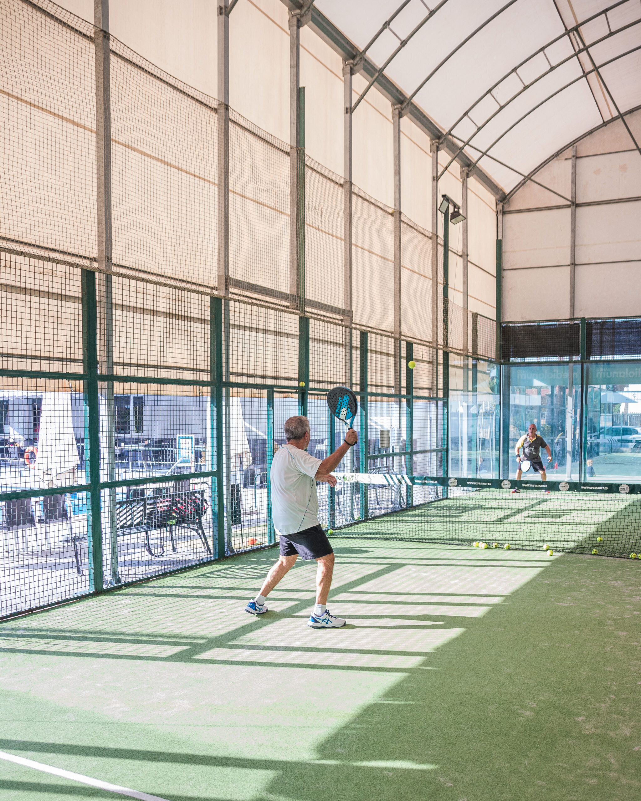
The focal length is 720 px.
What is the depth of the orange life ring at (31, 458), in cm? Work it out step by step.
Edge pixels: (33, 445), (29, 468)
Real span ≈ 20.3 cm
Span in pixels = √((33 - 29)² + (468 - 445)²) = 23 px
Distance = focal length · real span / span in pixels = 720 · 20.3 / 23 = 635.5 cm
